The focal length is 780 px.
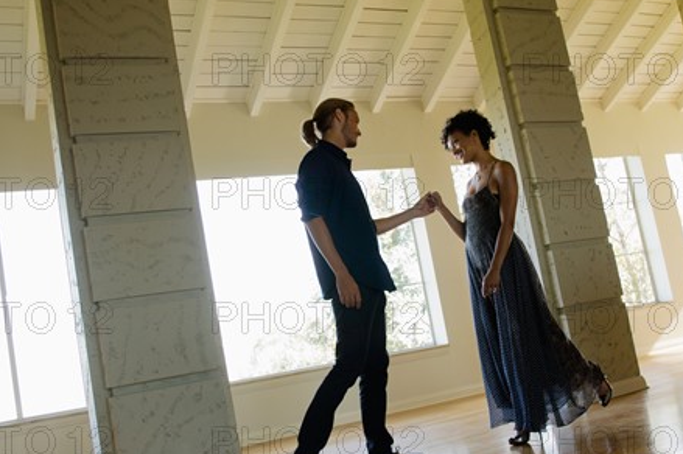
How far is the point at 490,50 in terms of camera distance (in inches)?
176

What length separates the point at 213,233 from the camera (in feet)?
20.6

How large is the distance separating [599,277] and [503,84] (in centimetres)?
124

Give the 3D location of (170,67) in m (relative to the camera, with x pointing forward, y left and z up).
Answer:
(3.52, 0.77, 0.72)

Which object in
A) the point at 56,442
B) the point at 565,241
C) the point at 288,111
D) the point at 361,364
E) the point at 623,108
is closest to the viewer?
the point at 361,364

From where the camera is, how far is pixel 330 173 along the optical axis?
9.29ft

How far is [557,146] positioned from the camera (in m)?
4.46

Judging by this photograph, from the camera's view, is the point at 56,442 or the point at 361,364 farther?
the point at 56,442

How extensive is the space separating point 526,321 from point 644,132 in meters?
5.95

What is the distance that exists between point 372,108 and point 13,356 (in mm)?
3509

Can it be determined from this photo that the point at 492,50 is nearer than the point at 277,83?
Yes

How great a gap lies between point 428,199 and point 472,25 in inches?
74.8

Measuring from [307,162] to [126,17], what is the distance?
125cm

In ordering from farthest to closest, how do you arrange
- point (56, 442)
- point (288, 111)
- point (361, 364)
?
point (288, 111), point (56, 442), point (361, 364)

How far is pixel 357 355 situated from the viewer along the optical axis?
8.97 ft

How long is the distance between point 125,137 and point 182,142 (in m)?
0.25

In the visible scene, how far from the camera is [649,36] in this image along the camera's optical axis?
714 centimetres

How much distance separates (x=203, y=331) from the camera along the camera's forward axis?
3.32 meters

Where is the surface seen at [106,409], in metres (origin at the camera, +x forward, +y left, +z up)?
(3.13, 0.94, -0.73)

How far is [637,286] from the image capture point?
8055mm

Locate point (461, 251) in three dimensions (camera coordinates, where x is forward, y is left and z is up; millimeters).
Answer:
(6954, -1077, -217)

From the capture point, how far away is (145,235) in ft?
10.8

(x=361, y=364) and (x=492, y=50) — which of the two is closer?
(x=361, y=364)
